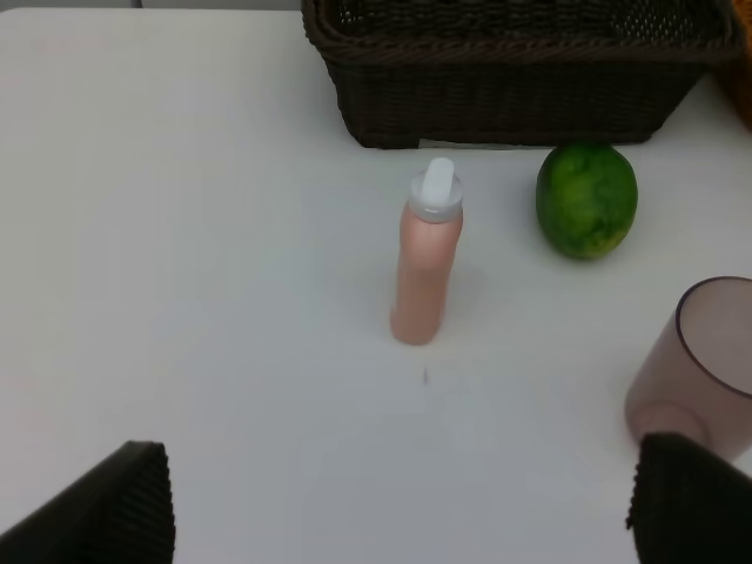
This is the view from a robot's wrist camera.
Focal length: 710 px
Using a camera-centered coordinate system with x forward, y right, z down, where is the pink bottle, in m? 0.367, 0.022, -0.014
